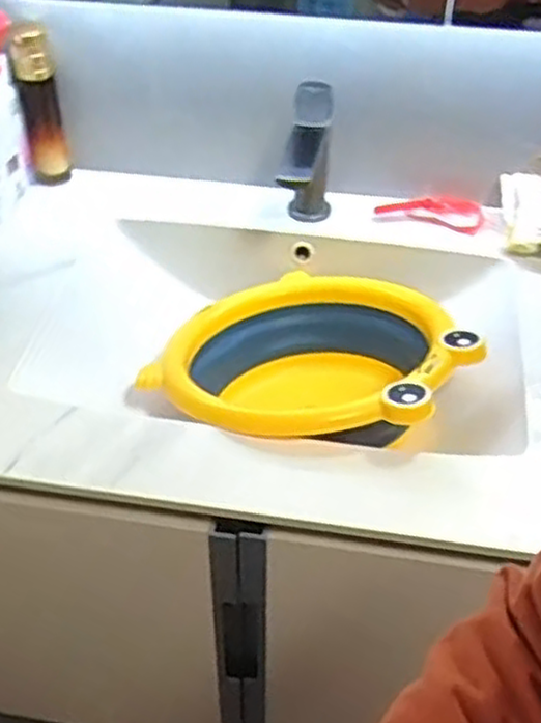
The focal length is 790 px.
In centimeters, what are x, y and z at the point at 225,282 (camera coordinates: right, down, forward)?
(-5.7, -10.0, 100.7)

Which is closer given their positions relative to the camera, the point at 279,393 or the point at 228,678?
the point at 228,678

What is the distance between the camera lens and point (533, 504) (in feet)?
2.152

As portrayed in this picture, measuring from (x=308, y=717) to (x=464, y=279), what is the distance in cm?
53.5

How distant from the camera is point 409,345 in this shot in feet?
2.837

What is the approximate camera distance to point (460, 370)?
741mm

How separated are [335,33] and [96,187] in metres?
0.411

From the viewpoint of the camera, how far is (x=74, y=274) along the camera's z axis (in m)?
0.923

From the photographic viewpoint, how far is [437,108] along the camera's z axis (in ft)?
2.852

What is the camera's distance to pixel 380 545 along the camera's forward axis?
647 millimetres

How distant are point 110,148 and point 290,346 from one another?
0.357 m

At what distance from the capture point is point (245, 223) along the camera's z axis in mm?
966

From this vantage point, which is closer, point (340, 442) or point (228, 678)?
point (340, 442)

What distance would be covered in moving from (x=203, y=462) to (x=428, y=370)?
0.220m

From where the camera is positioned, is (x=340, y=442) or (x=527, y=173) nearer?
(x=340, y=442)

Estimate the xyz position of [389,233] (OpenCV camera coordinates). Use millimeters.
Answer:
(144, -155, 959)

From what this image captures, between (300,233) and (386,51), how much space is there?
24.5 centimetres

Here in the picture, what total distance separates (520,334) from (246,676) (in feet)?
1.509

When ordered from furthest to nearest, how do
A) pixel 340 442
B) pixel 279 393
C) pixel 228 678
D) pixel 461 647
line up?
pixel 279 393 → pixel 228 678 → pixel 340 442 → pixel 461 647

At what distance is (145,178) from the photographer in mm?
1046

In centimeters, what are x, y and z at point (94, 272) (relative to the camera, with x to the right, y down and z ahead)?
(-20.8, -10.6, 93.9)

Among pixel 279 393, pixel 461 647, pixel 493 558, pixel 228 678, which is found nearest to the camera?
pixel 461 647

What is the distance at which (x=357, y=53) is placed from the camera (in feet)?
2.614
